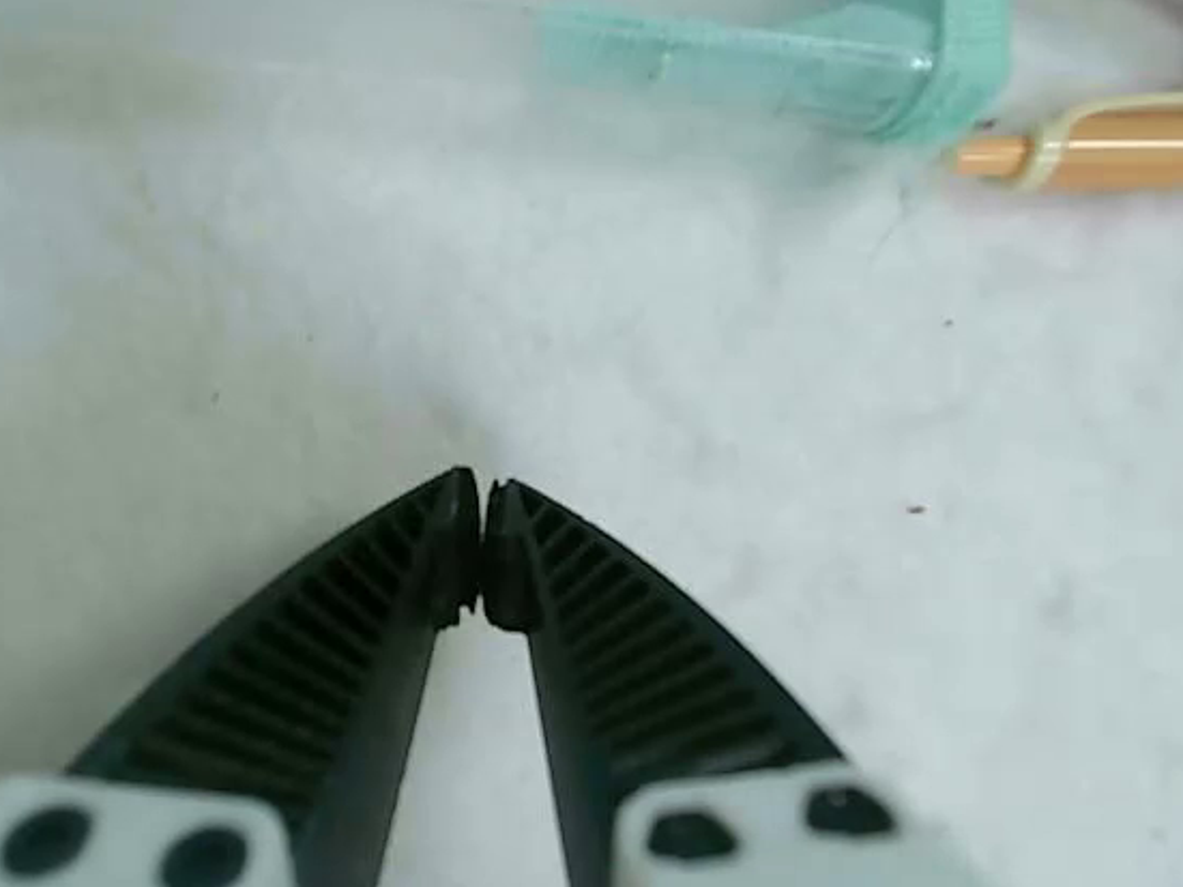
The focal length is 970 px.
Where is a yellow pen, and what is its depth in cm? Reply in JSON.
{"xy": [1100, 147], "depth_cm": 17.8}
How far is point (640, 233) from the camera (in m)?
0.189
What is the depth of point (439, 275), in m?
0.185
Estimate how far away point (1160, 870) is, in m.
0.185
